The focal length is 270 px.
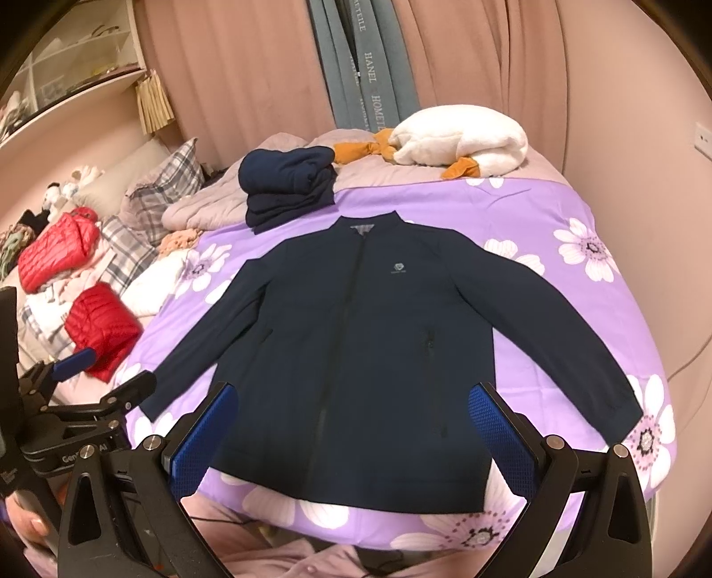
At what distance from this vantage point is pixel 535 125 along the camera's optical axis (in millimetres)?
1029

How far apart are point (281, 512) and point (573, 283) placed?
70.4 cm

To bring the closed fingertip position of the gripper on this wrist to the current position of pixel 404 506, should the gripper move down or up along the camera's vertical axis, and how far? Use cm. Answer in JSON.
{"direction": "down", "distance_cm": 23.0}

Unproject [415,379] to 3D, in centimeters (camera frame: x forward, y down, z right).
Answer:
(40.9, 12.2, 9.2)

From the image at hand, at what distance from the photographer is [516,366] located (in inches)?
15.30

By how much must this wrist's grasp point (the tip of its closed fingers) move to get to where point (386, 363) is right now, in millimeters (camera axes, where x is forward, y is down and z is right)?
(312, 65, 47)

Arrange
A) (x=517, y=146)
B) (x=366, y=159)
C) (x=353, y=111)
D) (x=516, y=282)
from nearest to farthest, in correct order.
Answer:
(x=516, y=282)
(x=517, y=146)
(x=366, y=159)
(x=353, y=111)

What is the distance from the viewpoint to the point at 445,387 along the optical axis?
1.268 ft

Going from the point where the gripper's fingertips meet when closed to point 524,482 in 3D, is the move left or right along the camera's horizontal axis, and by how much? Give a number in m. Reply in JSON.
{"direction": "right", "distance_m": 0.051}

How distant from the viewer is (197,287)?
72.8 cm

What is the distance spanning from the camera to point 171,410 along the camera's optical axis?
0.447m

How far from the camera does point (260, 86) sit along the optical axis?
1.121 metres

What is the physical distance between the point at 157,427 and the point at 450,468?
1.829ft

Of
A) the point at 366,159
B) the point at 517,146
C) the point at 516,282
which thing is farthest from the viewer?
the point at 366,159

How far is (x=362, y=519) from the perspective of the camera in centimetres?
28.0

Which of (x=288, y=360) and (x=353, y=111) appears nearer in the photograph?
(x=288, y=360)

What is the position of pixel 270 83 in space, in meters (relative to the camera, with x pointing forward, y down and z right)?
(1.106, -1.220, -0.480)

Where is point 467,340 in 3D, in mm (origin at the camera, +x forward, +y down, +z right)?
(434, 66, 188)

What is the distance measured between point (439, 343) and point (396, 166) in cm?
68.6

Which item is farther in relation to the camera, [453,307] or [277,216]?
[277,216]

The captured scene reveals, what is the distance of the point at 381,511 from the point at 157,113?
6.705ft

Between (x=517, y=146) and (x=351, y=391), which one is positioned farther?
(x=517, y=146)

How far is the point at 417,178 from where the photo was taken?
0.797 metres

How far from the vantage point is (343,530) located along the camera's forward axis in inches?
10.77

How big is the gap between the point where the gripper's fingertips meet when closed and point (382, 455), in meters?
0.274

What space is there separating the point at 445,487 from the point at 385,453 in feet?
0.323

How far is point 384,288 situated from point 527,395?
1.113 feet
